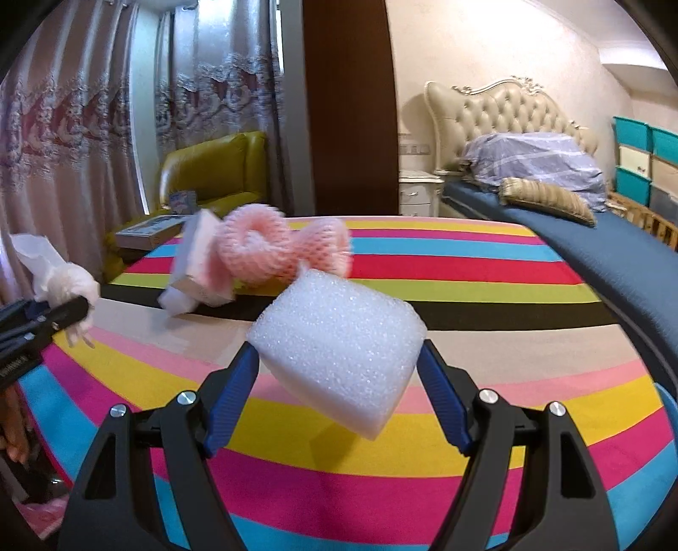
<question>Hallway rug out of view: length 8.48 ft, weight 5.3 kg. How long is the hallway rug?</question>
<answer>The hallway rug is 8.48 ft long.</answer>
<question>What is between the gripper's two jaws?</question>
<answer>A white foam block</answer>
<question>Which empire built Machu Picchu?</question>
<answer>The Inca Empire</answer>
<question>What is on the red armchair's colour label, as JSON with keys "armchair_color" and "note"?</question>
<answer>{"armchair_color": "olive green", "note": "The armchair isn't red, and no colour label is visible on it."}</answer>
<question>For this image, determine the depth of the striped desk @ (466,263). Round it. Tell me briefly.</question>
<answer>0.30m, roughly.</answer>
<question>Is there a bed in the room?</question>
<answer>Yes, on the right</answer>
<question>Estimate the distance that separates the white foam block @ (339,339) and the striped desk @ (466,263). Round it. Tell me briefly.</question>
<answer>I'd say 0.26m.</answer>
